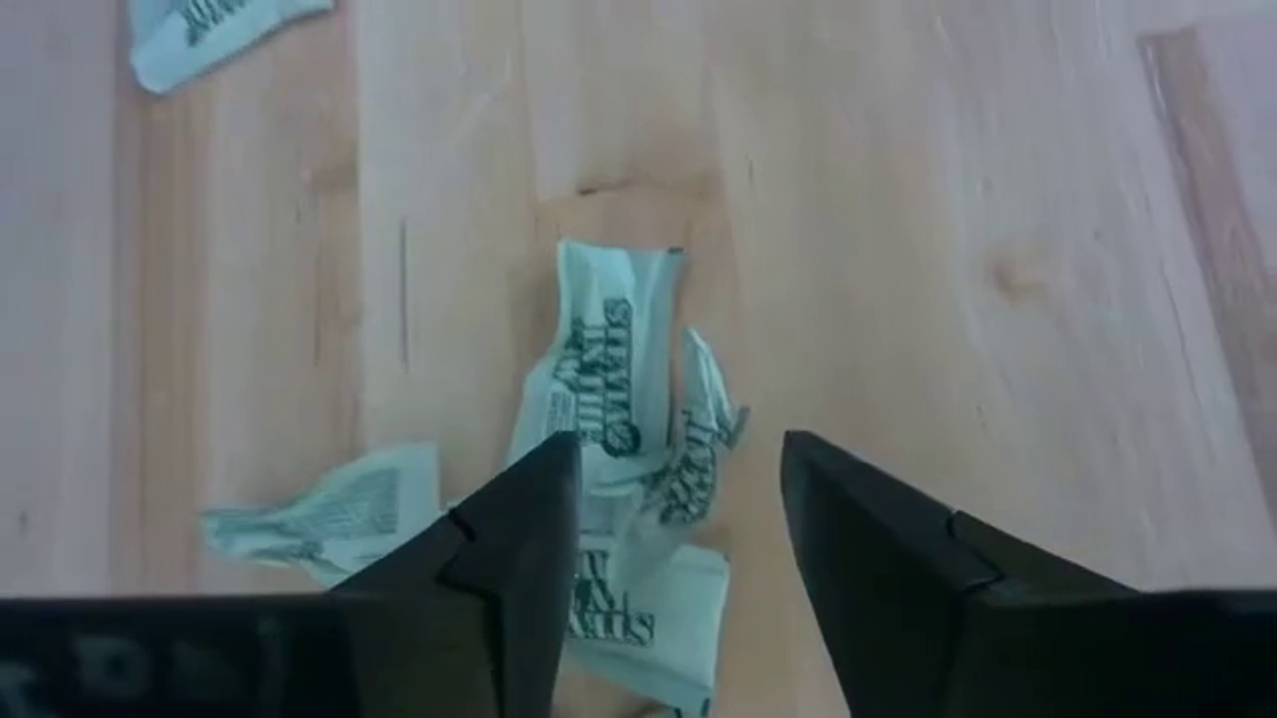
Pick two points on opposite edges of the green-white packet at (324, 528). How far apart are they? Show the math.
Real size ≈ 4.7 cm
Edge pixels: (241, 558), (438, 487)
Apparent size = √((438 − 241)² + (558 − 487)²) = 209 px
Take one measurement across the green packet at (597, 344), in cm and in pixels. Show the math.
Real size ≈ 5.1 cm
Edge pixels: (584, 488), (606, 248)
Apparent size = √((606 − 584)² + (488 − 248)²) = 241 px
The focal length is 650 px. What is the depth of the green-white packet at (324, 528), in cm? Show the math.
Distance from the camera = focal length × real size / apparent size = 650 × 4.7 / 209 = 14.6 cm
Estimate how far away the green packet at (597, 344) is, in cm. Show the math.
Distance from the camera = focal length × real size / apparent size = 650 × 5.1 / 241 = 13.8 cm
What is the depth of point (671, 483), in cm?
13.1
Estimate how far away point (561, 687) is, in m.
0.131
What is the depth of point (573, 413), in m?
0.137
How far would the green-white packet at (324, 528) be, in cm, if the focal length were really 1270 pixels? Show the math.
Distance from the camera = focal length × real size / apparent size = 1270 × 4.7 / 209 = 28.6 cm
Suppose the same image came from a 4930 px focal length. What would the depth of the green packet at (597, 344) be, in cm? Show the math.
Distance from the camera = focal length × real size / apparent size = 4930 × 5.1 / 241 = 104.3 cm
